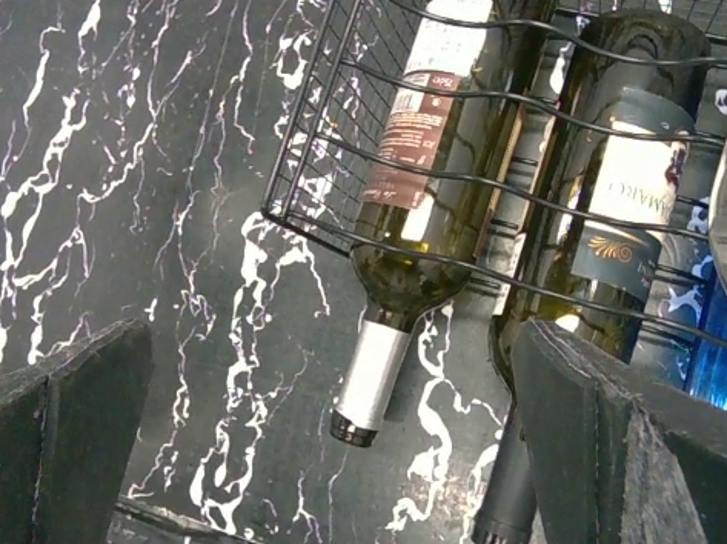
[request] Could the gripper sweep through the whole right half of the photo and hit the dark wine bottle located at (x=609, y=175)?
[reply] yes
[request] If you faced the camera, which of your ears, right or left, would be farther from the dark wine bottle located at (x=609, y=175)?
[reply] right
